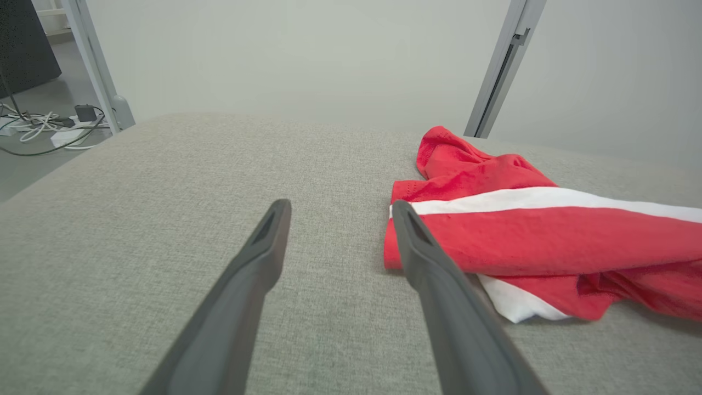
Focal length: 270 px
Point x=477, y=269 is how far from the camera?
approx. 16.5 cm
Let me know the depth of point x=356, y=94.
approx. 67.4 cm
Need depth of point x=592, y=327 from the camera.
approx. 16.4 cm
Taking depth into account, what's the distance between point x=512, y=71 and point x=322, y=189?
approx. 60.3 cm
If I'm looking through this camera, how far away is point x=280, y=333?
approx. 15.1 cm
